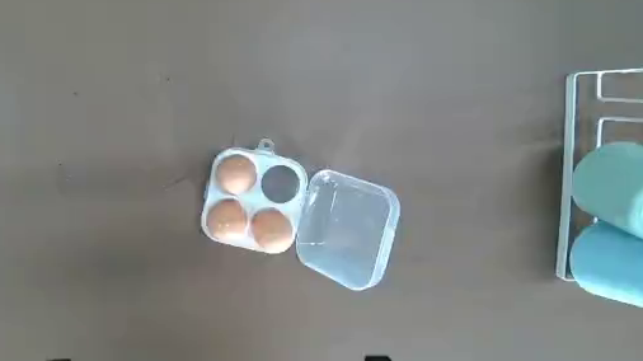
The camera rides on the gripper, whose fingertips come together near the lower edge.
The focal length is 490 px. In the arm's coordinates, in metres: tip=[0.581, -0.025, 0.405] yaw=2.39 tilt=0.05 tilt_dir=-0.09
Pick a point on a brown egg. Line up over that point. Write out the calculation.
Brown egg: at (272, 230)
Where the gripper would land: (256, 189)
Gap right in the image ≈ 0.016 m
Gap up in the image ≈ -0.037 m
Image right, in the arm's axes = (cos(yaw), sin(yaw)) = (cos(2.39), sin(2.39)) = (-0.731, 0.683)
Image up, in the arm's axes = (-sin(yaw), cos(yaw)) = (-0.683, -0.731)
Move = gap right * image right + gap up * image up = 0.016 * (-0.731, 0.683) + (-0.037) * (-0.683, -0.731) = (0.014, 0.038) m
New position = tip + move = (0.581, -0.025) + (0.014, 0.038) = (0.595, 0.013) m
Length of the move = sqrt(0.014^2 + 0.038^2) = 0.040 m
Lined up before the move (within 0.02 m)? 0.040 >= 0.02, so no
